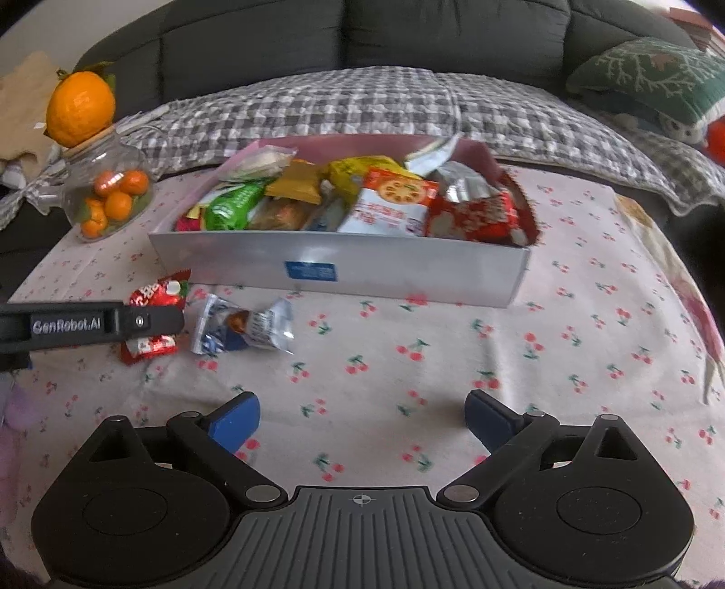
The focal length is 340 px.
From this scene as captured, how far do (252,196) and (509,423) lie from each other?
23.7 centimetres

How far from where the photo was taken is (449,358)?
0.173 meters

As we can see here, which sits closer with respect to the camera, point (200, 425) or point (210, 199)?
point (200, 425)

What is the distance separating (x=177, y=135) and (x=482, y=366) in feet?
1.564

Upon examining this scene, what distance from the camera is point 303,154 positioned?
335mm

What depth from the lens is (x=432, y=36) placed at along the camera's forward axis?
0.576m

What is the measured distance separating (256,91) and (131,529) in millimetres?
704

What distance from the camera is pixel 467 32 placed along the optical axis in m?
0.556

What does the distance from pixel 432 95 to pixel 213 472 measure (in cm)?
43.8

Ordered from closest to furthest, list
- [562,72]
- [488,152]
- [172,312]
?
[172,312] < [488,152] < [562,72]

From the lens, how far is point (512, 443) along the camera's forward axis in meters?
0.073

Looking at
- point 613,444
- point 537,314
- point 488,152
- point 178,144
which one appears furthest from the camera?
point 178,144

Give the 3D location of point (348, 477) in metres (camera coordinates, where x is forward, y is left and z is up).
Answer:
(0.132, 0.006, -0.070)

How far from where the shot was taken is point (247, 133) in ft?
1.170

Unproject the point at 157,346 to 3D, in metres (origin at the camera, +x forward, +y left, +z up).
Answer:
(0.175, 0.123, -0.020)

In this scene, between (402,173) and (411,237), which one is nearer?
(411,237)

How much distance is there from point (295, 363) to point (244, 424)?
0.068m

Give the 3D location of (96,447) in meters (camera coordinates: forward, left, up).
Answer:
(0.060, 0.067, -0.034)

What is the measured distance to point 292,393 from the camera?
0.536 ft

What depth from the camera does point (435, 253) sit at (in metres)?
0.178

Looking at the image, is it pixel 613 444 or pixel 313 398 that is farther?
pixel 313 398

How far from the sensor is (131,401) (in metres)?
0.163

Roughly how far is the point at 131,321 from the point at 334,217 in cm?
15.3
